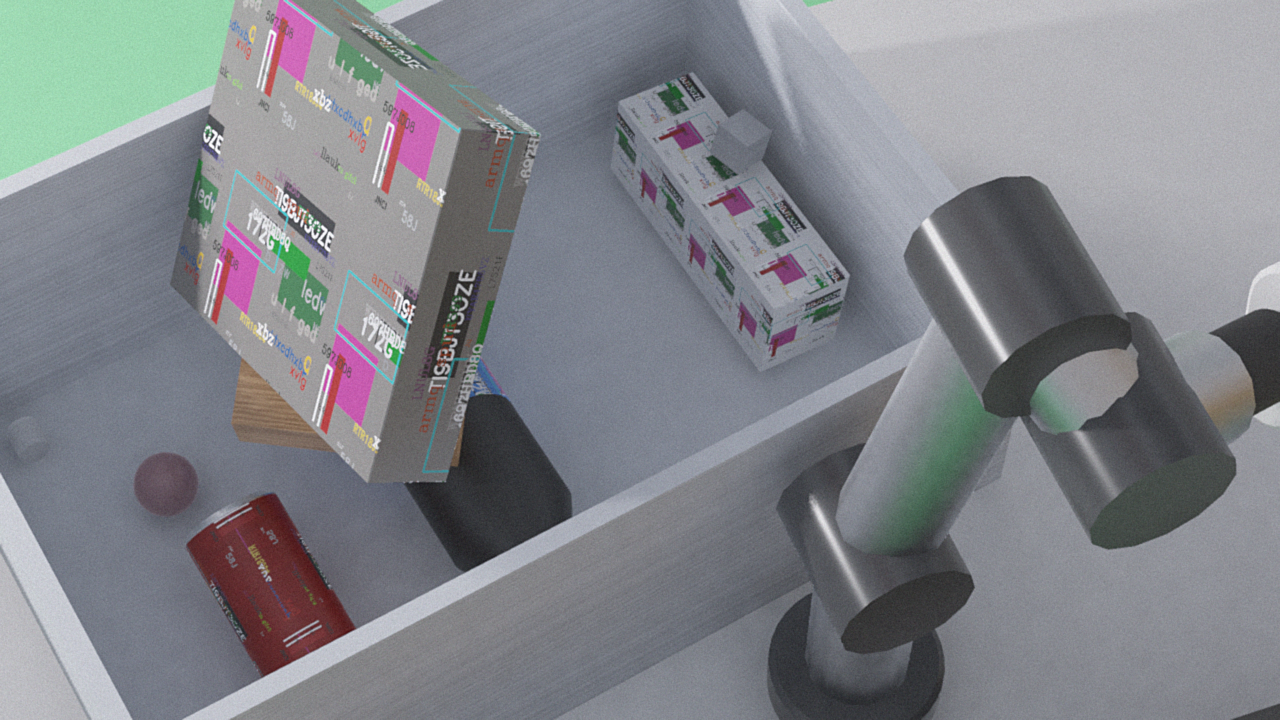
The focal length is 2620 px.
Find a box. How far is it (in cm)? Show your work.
Position in the image: (728, 224)
Opposite edges: (637, 94), (820, 344)
Span in pixels = √((820 − 637)² + (344 − 94)²) = 310 px
Real span ≈ 21.8 cm
Distance from the camera = focal length × real span / span in pixels = 2620 × 21.8 / 310 = 184.2 cm
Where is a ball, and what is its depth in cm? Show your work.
Position in the image: (166, 484)
Opposite edges: (143, 461), (188, 507)
Span in pixels = √((188 − 143)² + (507 − 461)²) = 64 px
Real span ≈ 4.2 cm
Distance from the camera = focal length × real span / span in pixels = 2620 × 4.2 / 64 = 171.9 cm
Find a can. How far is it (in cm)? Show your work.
Position in the image: (267, 581)
Opposite edges: (221, 608), (312, 555)
Span in pixels = √((312 − 221)² + (608 − 555)²) = 105 px
Real span ≈ 6.5 cm
Distance from the camera = focal length × real span / span in pixels = 2620 × 6.5 / 105 = 162.2 cm
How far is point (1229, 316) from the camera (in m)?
1.827
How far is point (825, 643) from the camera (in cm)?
158.3
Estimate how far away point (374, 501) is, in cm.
174.6
